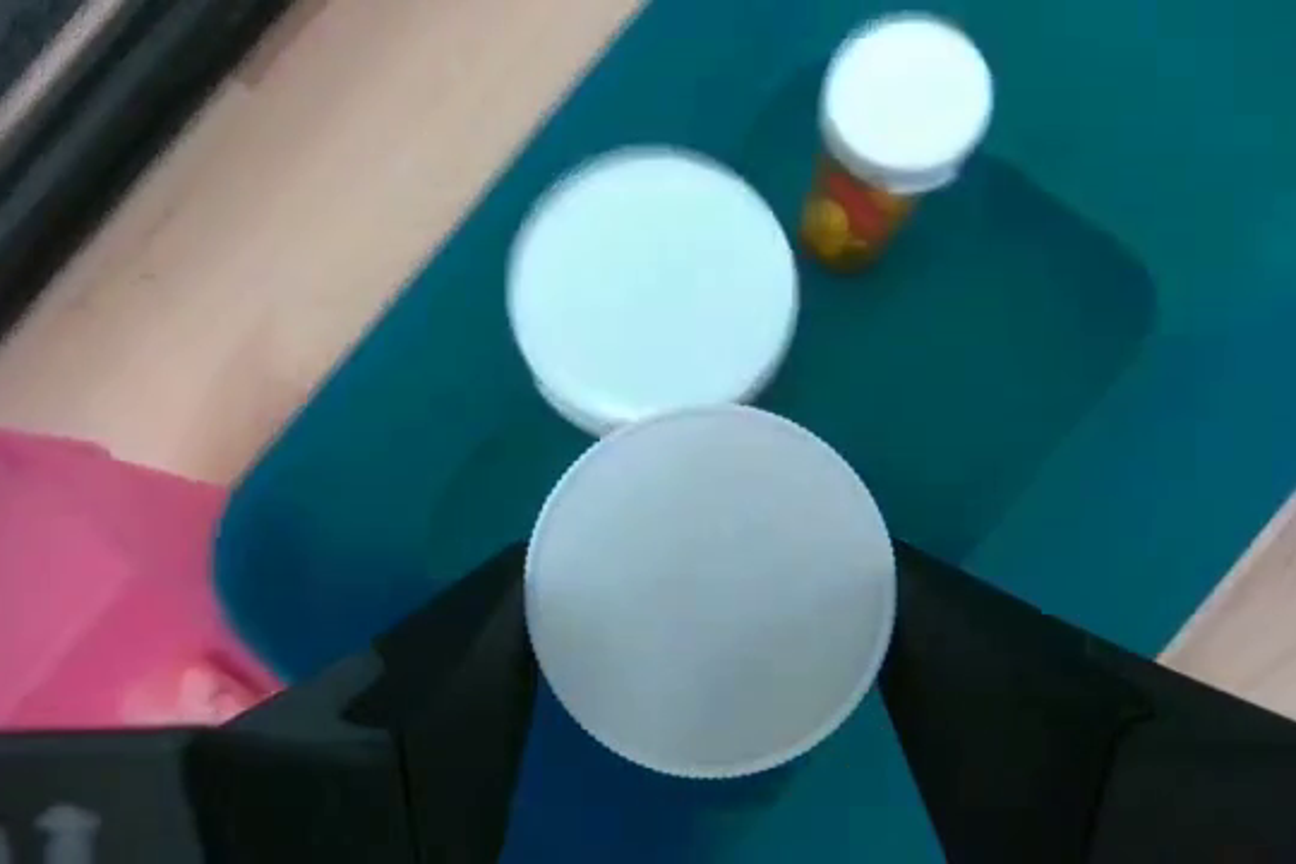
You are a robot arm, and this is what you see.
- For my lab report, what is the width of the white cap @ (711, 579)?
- About 43 mm
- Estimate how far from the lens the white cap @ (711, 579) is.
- About 93 mm
